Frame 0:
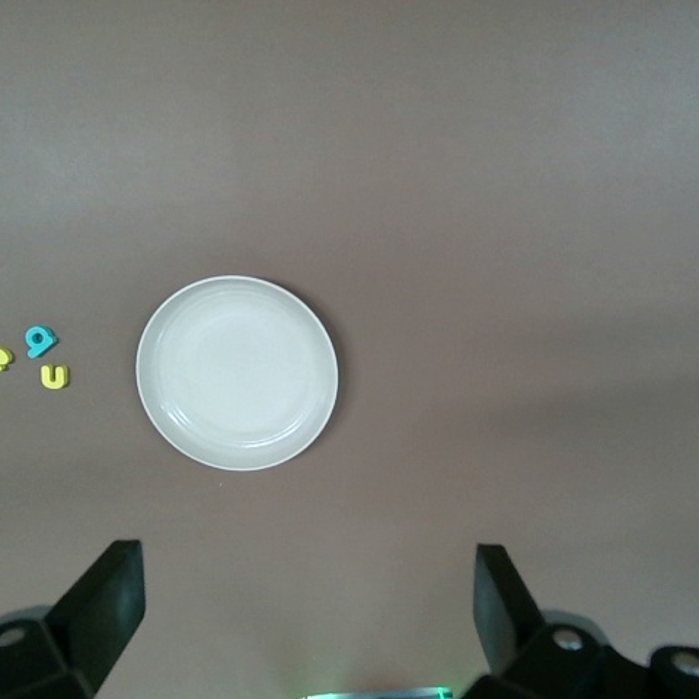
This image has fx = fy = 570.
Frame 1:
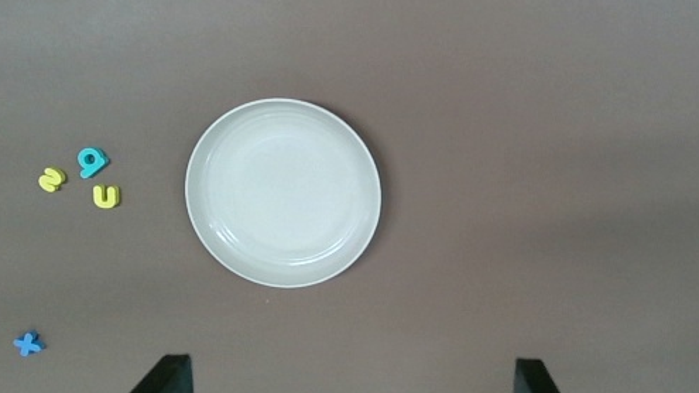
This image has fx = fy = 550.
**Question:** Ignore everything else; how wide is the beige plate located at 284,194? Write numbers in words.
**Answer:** Twenty centimetres

